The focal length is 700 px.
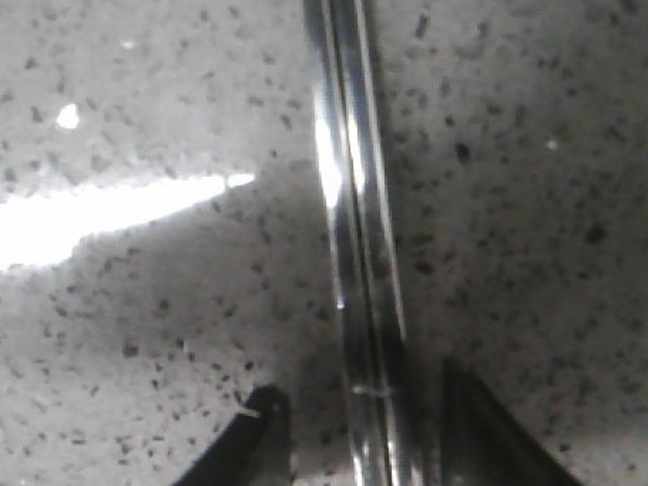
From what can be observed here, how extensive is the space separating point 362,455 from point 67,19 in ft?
0.293

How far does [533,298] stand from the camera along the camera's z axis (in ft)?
0.397

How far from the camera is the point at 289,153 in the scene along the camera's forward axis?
0.114 meters

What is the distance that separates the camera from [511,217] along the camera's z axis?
0.117 meters

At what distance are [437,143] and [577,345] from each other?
4.5 centimetres

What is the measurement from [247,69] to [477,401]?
0.202ft

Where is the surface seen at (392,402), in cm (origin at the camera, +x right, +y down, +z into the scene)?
(1.2, 2.9, 12.7)

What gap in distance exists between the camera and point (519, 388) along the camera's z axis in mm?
126

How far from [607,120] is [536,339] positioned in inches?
1.56

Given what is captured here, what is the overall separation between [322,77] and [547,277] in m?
0.051

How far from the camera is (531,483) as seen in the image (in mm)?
80

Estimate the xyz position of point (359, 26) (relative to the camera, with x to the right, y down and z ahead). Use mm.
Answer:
(5, -33, 107)

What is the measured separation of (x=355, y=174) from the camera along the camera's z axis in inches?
4.51

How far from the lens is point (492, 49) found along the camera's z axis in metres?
0.109

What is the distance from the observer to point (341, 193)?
0.116 m

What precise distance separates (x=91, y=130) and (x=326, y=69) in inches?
1.51

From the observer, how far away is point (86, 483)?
0.438 feet

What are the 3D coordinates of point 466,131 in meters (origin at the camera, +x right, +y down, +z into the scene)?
(0.023, -0.018, 0.112)
